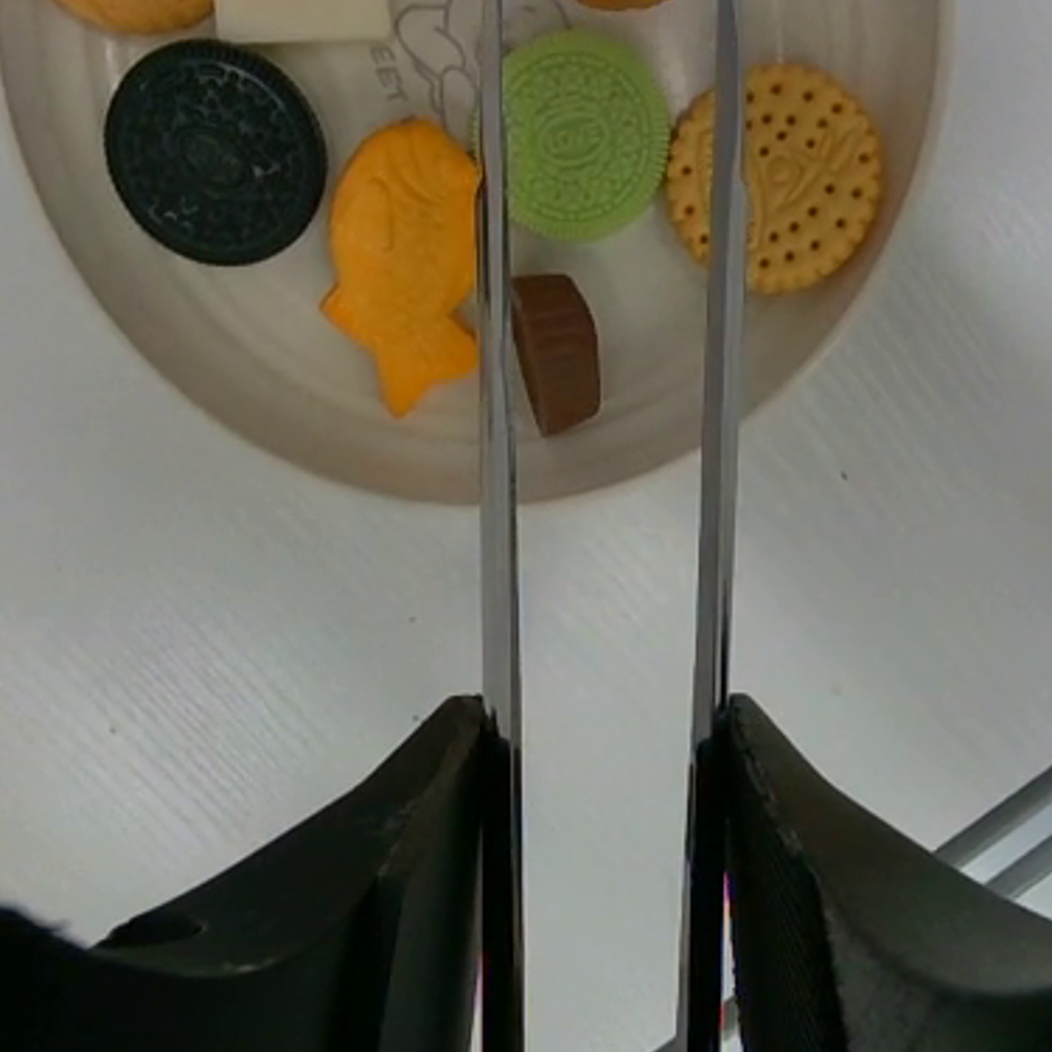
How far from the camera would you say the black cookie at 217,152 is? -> ~23.1 cm
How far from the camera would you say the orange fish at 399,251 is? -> ~23.7 cm
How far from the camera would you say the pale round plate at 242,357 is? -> ~25.3 cm
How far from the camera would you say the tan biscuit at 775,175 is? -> ~23.8 cm
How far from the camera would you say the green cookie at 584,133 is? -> ~24.0 cm
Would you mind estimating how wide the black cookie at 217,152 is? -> ~4.6 cm
